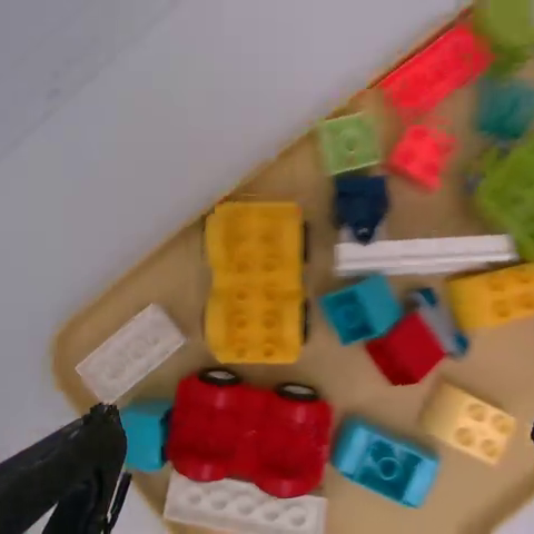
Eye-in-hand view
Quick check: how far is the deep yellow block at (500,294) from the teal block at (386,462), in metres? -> 0.124 m or so.
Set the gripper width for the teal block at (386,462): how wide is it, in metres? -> Best guess: 0.036 m.
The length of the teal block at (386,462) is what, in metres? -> Maybe 0.064 m.
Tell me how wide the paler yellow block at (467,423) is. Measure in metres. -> About 0.033 m.
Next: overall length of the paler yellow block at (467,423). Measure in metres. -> My estimate is 0.053 m.
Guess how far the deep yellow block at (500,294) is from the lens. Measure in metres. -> It's roughly 0.267 m from the lens.
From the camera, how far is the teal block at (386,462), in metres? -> Estimated at 0.264 m.
